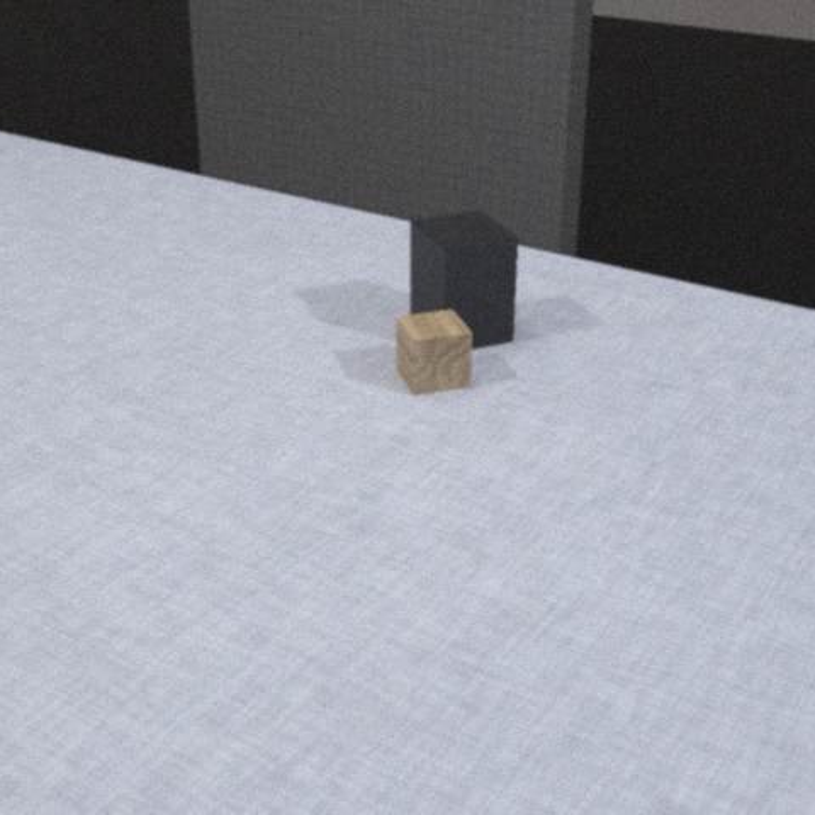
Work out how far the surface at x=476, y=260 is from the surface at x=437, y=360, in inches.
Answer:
2.3 inches
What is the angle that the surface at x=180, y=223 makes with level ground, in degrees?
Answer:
0°
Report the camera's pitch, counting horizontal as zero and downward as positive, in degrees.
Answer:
28°
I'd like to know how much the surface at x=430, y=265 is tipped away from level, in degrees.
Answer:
90°
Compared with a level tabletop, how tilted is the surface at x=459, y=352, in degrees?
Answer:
90°
